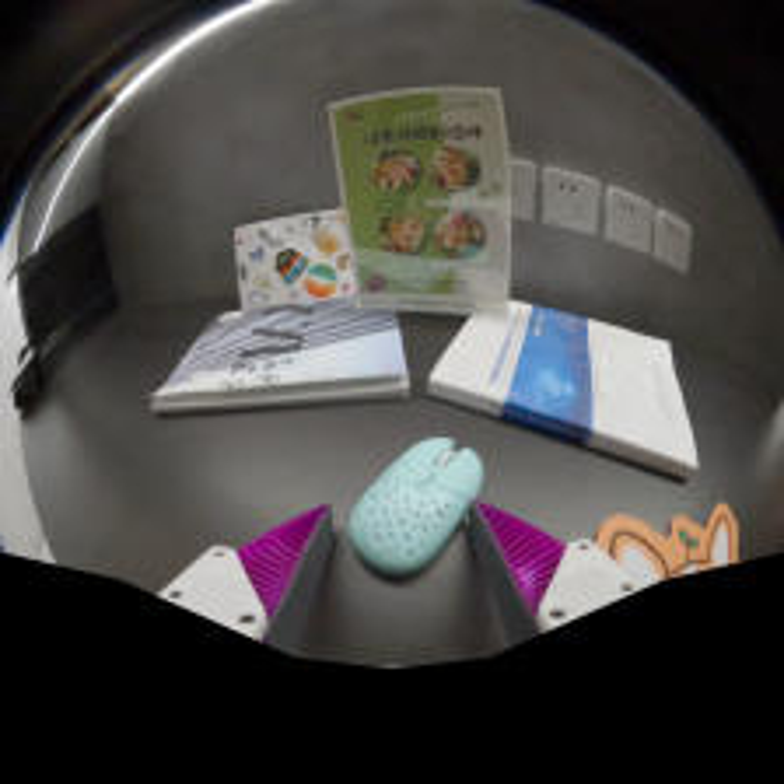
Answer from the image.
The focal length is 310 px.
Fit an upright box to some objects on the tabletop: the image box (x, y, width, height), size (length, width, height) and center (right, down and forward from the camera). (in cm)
light blue computer mouse: [350, 438, 133, 136], [9.5, 5.3, 4.2], [1.8, 7.3, 18.3] cm

